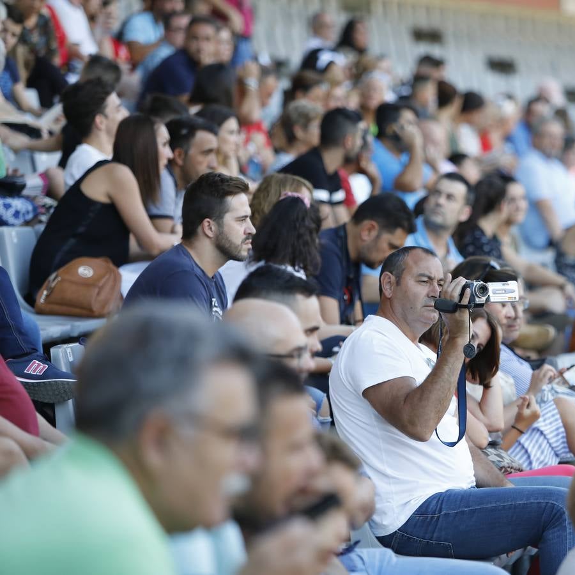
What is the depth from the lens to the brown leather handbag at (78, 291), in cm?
757.8
